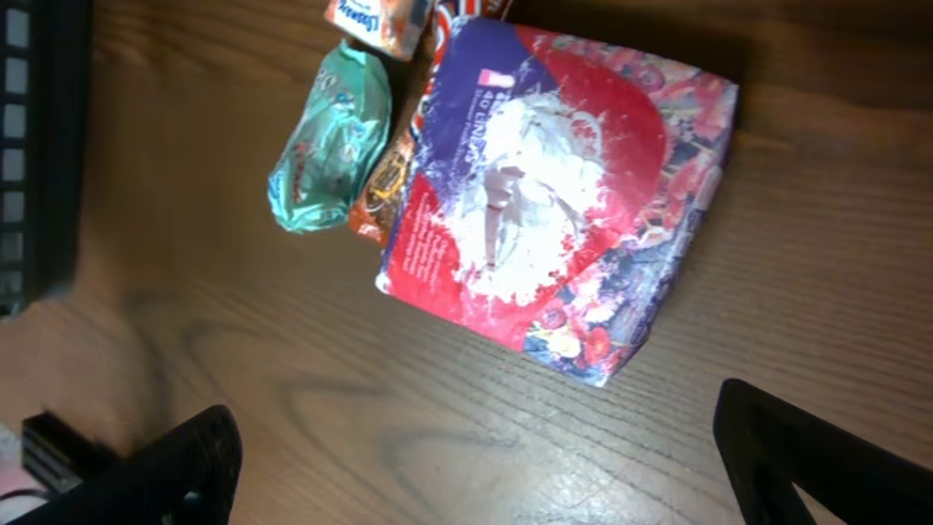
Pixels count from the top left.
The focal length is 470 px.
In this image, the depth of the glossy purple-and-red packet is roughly 17.7 centimeters.
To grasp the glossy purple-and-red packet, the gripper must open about 11.4 centimeters.
